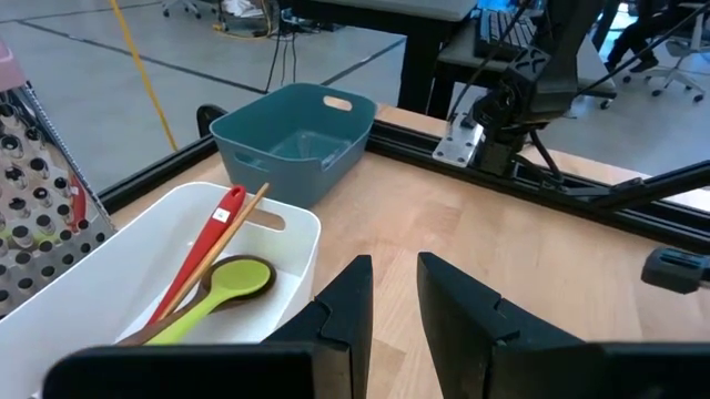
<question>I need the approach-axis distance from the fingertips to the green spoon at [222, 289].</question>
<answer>14.4 cm.</answer>
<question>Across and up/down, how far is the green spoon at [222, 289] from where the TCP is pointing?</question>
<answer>11.7 cm to the left and 10.4 cm down.</answer>
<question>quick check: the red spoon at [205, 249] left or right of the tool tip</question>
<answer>Left.</answer>
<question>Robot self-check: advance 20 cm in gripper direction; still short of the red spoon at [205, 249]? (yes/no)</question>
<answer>No.</answer>
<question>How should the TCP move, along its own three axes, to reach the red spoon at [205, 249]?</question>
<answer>12.7 cm to the left, 7.2 cm down and 15.0 cm forward.</answer>
